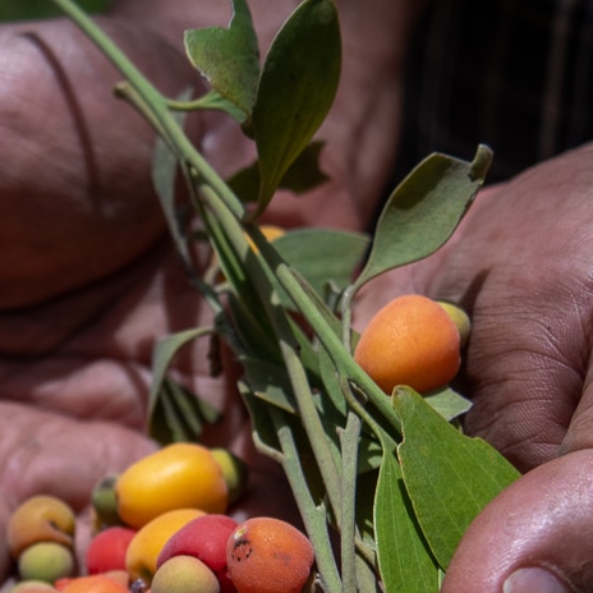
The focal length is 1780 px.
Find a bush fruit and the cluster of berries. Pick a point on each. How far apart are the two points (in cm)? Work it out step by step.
Bush fruit: at (410, 345), depth ≈ 24.7 cm
Cluster of berries: at (154, 582), depth ≈ 24.0 cm
Offset across the image ≈ 4.8 cm
Depth offset = 24.7 − 24.0 = 0.7 cm
Distance = √(offset across the image² + depth offset²) = √(4.8² + 0.7²) = 4.9 cm
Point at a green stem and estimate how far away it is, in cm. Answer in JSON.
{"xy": [132, 77], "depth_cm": 29.0}
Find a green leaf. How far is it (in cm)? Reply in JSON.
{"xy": [294, 90], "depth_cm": 24.3}
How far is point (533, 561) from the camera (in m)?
0.21
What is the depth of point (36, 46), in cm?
31.5
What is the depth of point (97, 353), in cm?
32.8
